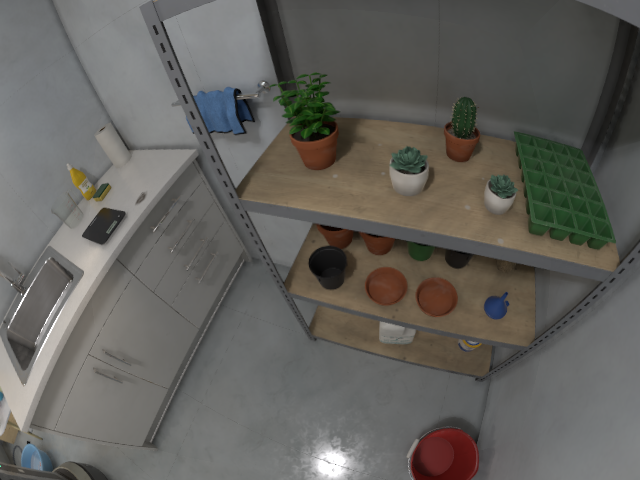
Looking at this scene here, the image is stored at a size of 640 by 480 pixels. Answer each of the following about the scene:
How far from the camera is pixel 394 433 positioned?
1154mm

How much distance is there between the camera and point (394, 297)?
3.195 ft

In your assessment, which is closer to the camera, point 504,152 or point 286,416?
point 504,152

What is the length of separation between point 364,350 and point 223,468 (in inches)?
38.45

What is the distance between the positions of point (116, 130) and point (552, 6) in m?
1.917

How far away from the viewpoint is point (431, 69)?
24.80 inches

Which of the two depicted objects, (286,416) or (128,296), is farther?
(286,416)

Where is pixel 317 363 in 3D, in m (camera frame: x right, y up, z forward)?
(-0.013, -0.643, 1.441)

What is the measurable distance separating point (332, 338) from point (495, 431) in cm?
90.4

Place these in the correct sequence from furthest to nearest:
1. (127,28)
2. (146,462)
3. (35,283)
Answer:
(146,462), (35,283), (127,28)

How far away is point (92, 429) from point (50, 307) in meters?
0.615

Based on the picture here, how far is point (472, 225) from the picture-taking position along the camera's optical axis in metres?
0.532

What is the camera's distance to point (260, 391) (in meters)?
1.384

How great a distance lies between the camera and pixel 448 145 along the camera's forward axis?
63.2 cm

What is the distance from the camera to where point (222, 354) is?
5.059 feet

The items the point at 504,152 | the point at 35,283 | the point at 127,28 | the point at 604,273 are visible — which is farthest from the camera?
the point at 35,283

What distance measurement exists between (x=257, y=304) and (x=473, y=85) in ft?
5.103

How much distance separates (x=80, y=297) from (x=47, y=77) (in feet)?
3.521

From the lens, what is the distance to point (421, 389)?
1262 mm

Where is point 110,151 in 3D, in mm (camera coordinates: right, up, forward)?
(-1081, 456, 1203)

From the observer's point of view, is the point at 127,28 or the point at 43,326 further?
the point at 43,326

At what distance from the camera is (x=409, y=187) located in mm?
573

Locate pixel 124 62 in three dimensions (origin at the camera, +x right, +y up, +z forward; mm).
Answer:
(-838, 760, 903)
